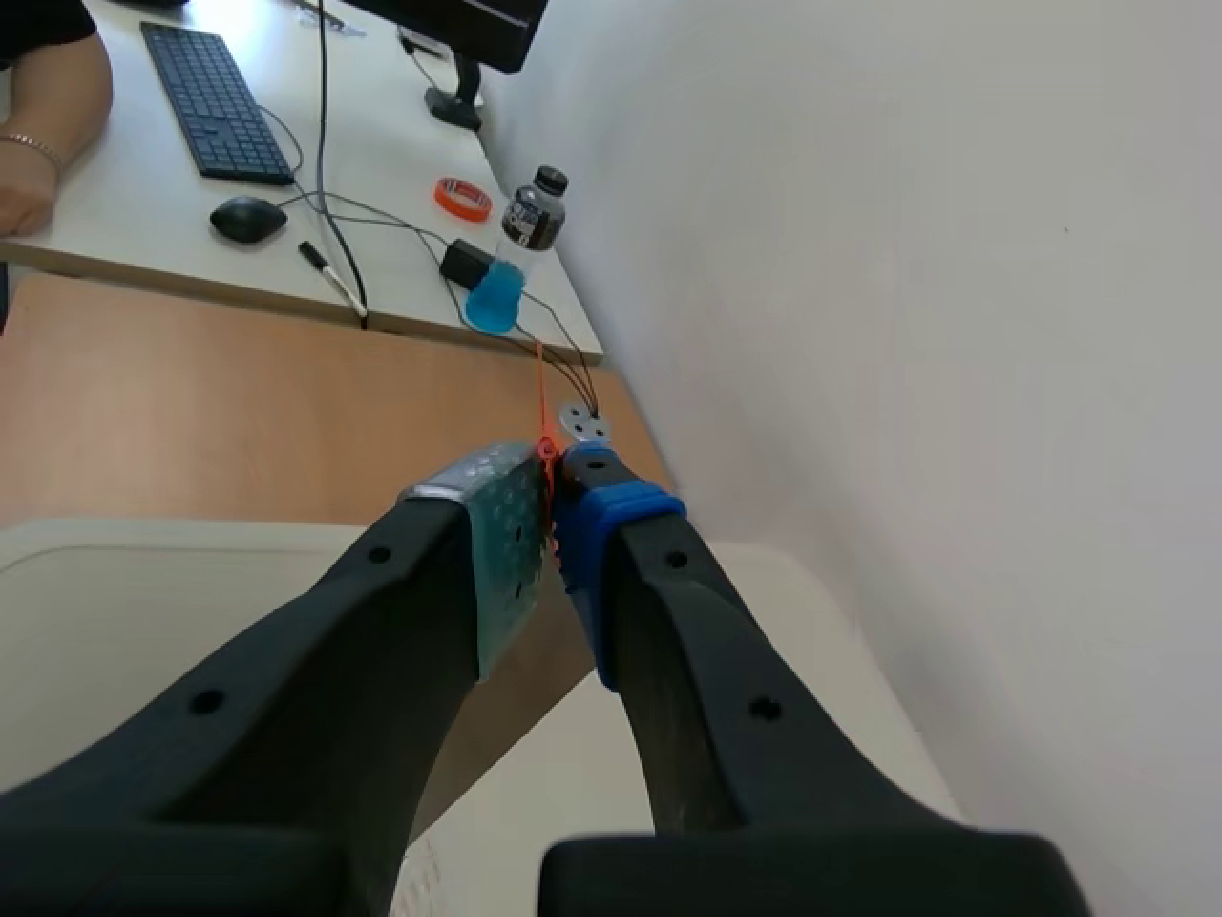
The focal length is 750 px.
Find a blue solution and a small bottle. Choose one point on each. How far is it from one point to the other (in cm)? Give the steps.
Blue solution: at (493, 300), depth ≈ 97.1 cm
Small bottle: at (531, 220), depth ≈ 88.5 cm
Offset across the image ≈ 9.8 cm
Depth offset = 97.1 − 88.5 = 8.6 cm
Distance = √(offset across the image² + depth offset²) = √(9.8² + 8.6²) = 13.0 cm
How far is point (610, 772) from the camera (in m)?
0.390
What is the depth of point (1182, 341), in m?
0.506
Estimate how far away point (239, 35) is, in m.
1.223
